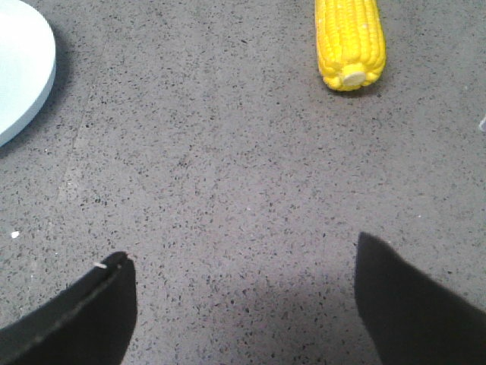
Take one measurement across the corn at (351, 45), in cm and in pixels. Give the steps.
Real size ≈ 5.0 cm
Edge pixels: (317, 45), (385, 45)
Apparent size = 385 − 317 = 68 px
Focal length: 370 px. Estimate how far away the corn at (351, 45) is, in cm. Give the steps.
Distance = focal length × real size / apparent size = 370 × 5.0 / 68 = 27.2 cm
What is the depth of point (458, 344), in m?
0.066
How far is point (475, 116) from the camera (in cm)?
29.7
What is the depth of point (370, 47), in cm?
27.4
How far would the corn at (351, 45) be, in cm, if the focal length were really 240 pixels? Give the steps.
Distance = focal length × real size / apparent size = 240 × 5.0 / 68 = 17.6 cm
